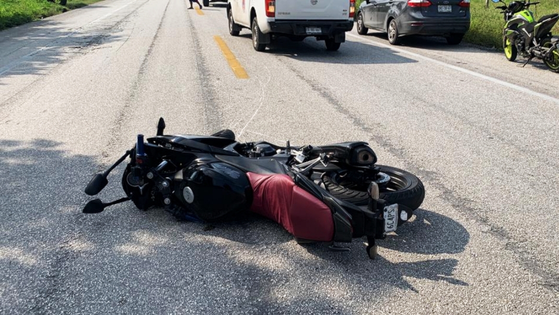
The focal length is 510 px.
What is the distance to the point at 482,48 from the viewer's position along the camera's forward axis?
13.3 m

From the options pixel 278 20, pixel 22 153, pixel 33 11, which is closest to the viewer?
pixel 22 153

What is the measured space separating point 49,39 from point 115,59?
5.00 meters

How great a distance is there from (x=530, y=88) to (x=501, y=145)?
3464mm

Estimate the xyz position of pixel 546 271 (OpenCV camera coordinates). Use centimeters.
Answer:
(167, 72, 323)

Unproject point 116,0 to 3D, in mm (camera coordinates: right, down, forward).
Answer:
(-11345, -10873, 35719)

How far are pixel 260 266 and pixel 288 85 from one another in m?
5.82

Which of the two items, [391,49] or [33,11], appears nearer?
[391,49]

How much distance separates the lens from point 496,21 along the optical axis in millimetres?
16672

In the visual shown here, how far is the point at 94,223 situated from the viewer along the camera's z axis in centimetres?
393

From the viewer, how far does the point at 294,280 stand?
125 inches

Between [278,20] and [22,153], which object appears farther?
[278,20]

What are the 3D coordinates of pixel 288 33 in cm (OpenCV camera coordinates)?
(21, -283, 1171)

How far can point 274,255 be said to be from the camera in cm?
346

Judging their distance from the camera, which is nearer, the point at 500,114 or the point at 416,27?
the point at 500,114

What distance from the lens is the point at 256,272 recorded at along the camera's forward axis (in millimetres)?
3256

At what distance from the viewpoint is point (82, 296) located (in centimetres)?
300

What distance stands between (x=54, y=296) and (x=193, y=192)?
1.12 meters

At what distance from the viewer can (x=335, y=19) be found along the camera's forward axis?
11734 millimetres

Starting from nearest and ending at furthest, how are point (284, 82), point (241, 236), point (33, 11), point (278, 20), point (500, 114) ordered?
point (241, 236)
point (500, 114)
point (284, 82)
point (278, 20)
point (33, 11)

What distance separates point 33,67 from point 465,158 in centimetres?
908

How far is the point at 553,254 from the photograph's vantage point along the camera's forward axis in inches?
136

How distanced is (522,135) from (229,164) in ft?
13.0
